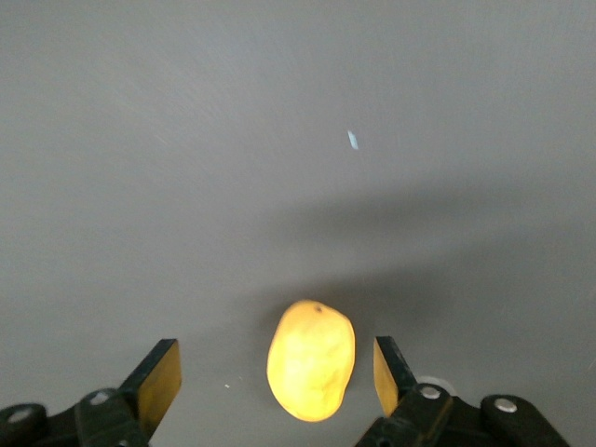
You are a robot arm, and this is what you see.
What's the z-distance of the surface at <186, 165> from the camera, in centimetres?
~26.4 centimetres.
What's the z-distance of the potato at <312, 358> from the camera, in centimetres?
~23.8 centimetres.
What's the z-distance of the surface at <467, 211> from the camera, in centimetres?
~27.1 centimetres.
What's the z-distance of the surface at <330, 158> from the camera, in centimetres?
~26.3 centimetres.
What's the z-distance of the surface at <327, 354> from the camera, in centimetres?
~23.8 centimetres.
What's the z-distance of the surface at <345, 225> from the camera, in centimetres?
~27.3 centimetres.
